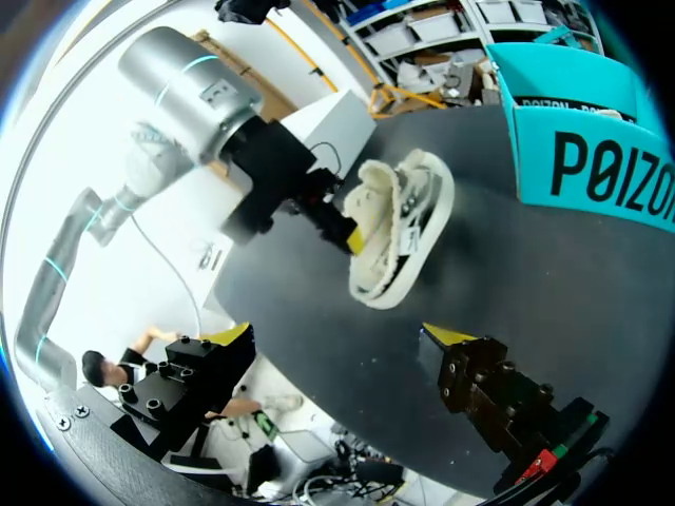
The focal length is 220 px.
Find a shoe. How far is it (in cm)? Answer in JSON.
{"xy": [402, 206], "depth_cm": 25.3}
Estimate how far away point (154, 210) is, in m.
1.096
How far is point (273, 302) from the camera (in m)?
0.461
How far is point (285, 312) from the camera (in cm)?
42.1
